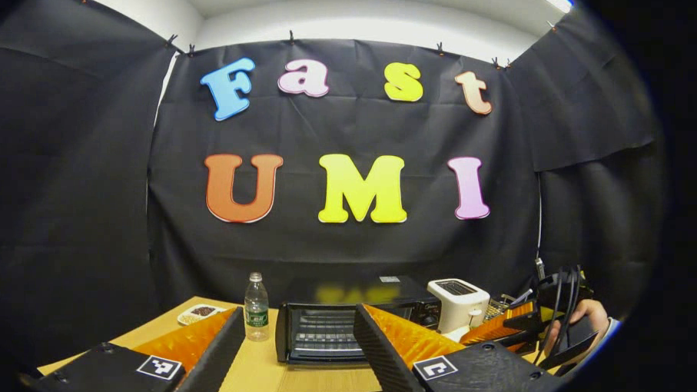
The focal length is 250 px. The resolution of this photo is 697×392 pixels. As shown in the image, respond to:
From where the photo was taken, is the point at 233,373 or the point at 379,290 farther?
the point at 379,290

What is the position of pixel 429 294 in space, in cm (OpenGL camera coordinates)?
(19.0, -24.0, -48.6)

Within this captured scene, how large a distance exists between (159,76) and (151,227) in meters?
0.806

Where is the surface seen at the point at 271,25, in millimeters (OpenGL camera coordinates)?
(-390, 1174, -1086)

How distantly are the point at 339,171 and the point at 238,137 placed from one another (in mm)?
436

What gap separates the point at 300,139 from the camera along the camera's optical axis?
93.0cm

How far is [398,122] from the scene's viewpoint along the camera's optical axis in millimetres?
982

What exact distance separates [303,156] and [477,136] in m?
0.781

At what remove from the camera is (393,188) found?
94.2cm

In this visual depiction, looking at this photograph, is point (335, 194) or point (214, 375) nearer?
point (214, 375)

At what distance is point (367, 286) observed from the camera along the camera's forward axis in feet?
1.870

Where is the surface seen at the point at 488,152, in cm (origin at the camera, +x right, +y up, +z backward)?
(64.0, 22.0, -96.6)

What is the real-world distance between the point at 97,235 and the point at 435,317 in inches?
41.54

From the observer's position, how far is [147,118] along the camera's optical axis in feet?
2.402

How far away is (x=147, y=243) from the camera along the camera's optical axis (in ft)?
2.427

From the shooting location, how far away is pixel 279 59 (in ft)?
3.165

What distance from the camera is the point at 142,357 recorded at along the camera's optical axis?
4.6 cm

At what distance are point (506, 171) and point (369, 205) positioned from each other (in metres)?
0.680

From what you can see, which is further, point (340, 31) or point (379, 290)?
point (340, 31)

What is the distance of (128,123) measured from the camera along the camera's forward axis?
638 millimetres

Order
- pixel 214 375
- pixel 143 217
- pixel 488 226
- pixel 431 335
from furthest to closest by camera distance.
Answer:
pixel 488 226 → pixel 143 217 → pixel 431 335 → pixel 214 375

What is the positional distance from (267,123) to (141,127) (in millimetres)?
558

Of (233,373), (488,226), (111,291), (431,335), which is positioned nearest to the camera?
(431,335)
